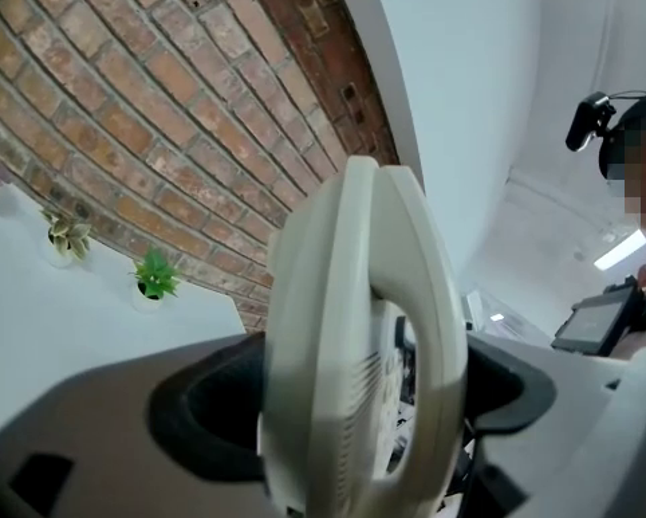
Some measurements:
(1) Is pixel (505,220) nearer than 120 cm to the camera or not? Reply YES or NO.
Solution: NO
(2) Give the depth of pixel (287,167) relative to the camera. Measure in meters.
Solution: It's roughly 0.448 m from the lens.
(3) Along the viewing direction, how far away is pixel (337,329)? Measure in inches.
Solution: About 2.5 in.
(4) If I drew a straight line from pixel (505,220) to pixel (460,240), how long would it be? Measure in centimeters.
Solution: Approximately 151.1 cm.
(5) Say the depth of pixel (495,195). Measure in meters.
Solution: Its depth is about 1.379 m.
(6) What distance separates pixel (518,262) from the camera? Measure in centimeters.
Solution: Roughly 214.9 cm.
